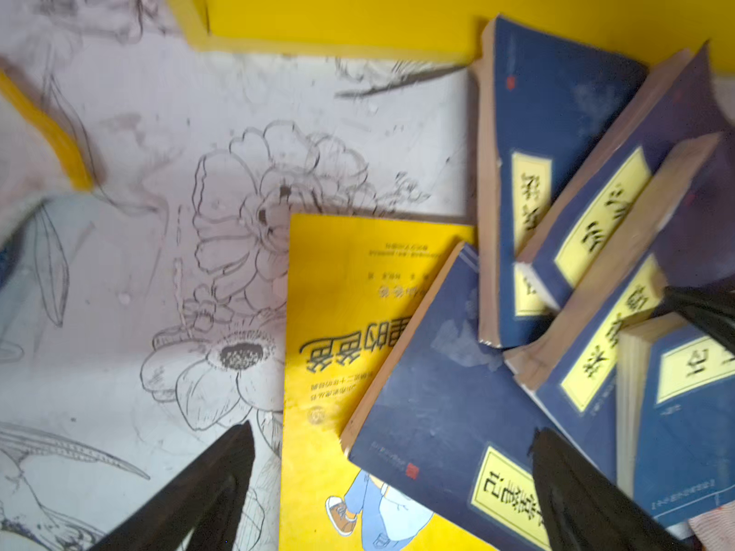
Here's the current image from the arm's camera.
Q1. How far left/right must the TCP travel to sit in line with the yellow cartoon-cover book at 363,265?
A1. Just about 0.7in left.

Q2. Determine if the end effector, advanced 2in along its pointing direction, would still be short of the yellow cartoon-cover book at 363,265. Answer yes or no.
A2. yes

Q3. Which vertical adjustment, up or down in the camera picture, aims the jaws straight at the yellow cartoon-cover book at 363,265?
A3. Up.

